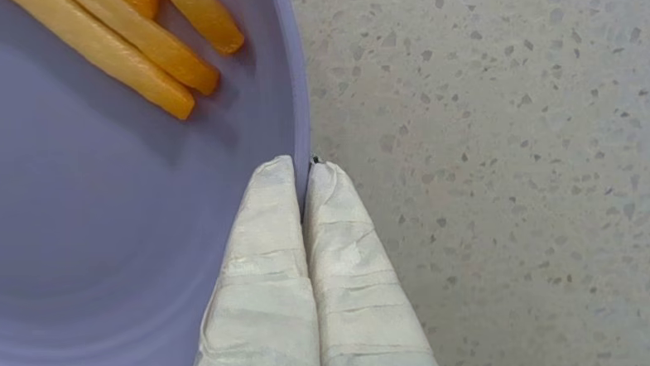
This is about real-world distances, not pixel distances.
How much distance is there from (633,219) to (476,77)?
71 millimetres

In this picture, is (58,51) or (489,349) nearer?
(58,51)

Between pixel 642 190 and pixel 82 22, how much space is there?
17.8cm

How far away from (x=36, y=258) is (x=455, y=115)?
148 millimetres

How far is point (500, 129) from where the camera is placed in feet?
0.57

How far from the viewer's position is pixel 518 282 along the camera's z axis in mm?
193

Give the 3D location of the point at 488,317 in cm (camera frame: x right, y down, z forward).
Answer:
(5.7, 4.8, 19.7)

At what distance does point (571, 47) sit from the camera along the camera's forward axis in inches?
6.63

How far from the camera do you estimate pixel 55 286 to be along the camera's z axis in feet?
0.58

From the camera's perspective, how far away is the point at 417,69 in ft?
0.55

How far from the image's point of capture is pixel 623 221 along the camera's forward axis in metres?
0.19

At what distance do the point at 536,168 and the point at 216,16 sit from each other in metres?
0.11

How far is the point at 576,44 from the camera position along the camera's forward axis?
0.17 meters

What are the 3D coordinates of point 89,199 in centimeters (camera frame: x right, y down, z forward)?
(-7.9, 0.6, 17.0)

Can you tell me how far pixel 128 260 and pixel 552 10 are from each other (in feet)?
0.50

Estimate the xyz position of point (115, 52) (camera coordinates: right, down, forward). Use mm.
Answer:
(-59, -37, 146)

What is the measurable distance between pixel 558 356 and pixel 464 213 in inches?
2.68

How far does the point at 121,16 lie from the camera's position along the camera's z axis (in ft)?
0.47

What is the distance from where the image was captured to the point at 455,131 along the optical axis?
0.17 metres
